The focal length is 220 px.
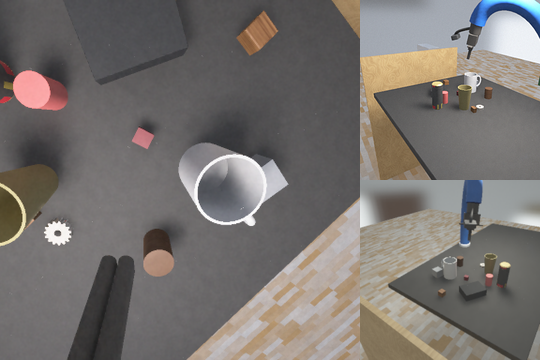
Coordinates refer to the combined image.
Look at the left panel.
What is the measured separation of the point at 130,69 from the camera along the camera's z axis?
0.259m

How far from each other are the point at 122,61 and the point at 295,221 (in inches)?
14.10

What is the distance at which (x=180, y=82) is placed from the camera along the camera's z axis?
11.73 inches

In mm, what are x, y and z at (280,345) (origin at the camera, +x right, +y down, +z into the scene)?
(789, 1306, 1819)

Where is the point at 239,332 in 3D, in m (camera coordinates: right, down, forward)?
(0.445, 1.153, 1.717)

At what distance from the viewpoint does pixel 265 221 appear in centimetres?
37.8

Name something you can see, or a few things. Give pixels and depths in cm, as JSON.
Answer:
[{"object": "box", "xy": [127, 35], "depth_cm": 24.0}, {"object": "mug", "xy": [222, 183], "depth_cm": 34.0}, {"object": "block", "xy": [142, 138], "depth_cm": 28.5}, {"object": "cylinder", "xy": [157, 253], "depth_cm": 29.7}, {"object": "gear", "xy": [58, 235], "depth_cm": 31.8}]

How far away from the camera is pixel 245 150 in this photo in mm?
339

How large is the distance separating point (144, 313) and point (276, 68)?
44.4 centimetres

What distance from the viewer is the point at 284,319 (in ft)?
5.729

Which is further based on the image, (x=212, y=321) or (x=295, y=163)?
(x=212, y=321)

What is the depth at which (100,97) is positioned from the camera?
28.6 centimetres

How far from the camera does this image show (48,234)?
0.312 meters

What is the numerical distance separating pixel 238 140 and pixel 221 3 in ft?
0.569

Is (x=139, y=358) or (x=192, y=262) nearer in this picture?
(x=192, y=262)

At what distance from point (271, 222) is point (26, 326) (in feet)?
1.495

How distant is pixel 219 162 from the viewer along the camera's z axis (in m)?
0.333

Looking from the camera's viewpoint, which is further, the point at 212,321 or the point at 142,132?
the point at 212,321
